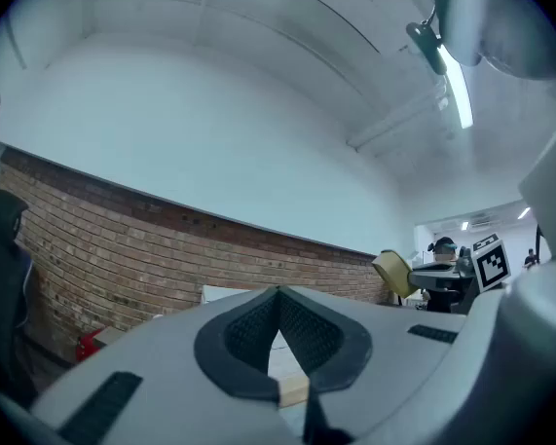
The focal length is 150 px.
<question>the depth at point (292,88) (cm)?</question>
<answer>142 cm</answer>
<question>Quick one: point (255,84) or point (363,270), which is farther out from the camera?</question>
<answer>Point (363,270)</answer>
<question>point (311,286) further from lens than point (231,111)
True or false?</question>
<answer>True</answer>
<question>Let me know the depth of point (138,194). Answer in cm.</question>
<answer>71 cm</answer>
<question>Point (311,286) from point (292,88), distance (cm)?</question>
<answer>224 cm</answer>
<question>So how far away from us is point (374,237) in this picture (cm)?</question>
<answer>172 cm</answer>
